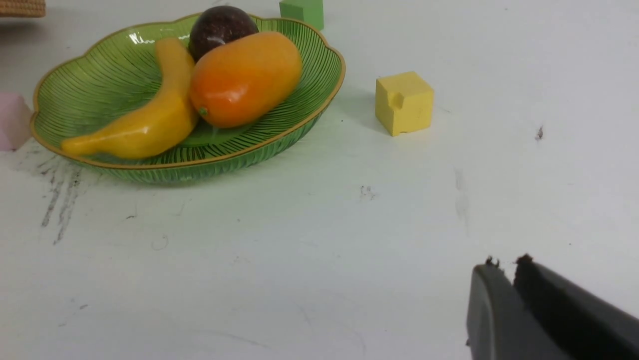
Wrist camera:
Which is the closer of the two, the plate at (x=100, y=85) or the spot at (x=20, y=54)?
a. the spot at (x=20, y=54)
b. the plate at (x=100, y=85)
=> b.
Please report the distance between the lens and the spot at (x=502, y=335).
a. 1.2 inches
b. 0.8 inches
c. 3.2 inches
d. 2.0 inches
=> c.
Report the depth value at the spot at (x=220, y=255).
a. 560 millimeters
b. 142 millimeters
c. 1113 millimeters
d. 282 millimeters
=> d.
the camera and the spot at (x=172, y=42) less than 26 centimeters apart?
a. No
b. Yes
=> a.
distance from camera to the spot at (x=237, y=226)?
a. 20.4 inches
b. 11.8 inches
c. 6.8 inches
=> b.
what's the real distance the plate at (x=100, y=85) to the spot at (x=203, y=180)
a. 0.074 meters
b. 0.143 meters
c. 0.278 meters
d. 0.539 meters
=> b.
